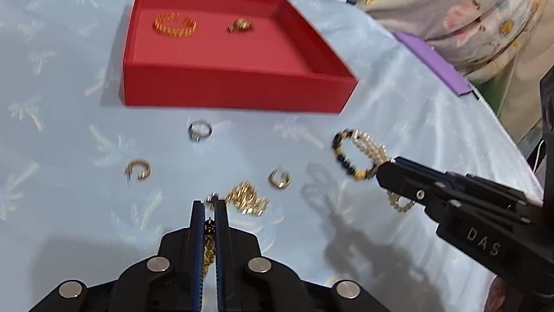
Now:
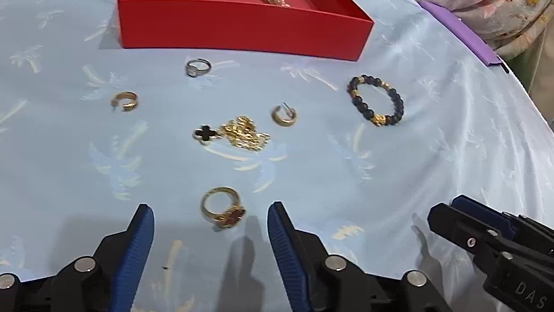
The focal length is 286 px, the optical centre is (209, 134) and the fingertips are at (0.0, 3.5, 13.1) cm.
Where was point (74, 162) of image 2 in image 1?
[96, 232]
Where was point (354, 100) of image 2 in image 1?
[338, 157]
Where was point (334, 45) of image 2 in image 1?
[320, 102]
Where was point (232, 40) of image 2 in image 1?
[229, 101]
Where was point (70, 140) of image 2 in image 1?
[91, 210]
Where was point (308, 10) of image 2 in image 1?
[299, 76]
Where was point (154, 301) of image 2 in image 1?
out of view
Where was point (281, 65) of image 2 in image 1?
[274, 124]
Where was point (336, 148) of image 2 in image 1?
[323, 206]
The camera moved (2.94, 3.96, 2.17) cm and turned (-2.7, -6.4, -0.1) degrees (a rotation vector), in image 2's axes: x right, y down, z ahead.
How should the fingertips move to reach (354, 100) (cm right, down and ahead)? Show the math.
In image 1: (338, 157)
Lens distortion: too large to triangulate
Depth by eye ≈ 22.2 cm
Right of the camera ≈ 12.4 cm
Down from the camera ≈ -2.9 cm
Offset = (right, down, depth) - fingertips = (12.4, -2.9, 22.2) - (0.0, 3.5, 13.1) = (12.4, -6.4, 9.1) cm
Between the fingers? no
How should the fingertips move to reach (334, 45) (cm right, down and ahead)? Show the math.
In image 1: (320, 102)
Lens distortion: too large to triangulate
Depth by eye ≈ 25.2 cm
Right of the camera ≈ 12.3 cm
Down from the camera ≈ -8.7 cm
Offset = (right, down, depth) - fingertips = (12.3, -8.7, 25.2) - (0.0, 3.5, 13.1) = (12.3, -12.2, 12.1) cm
Between the fingers? no
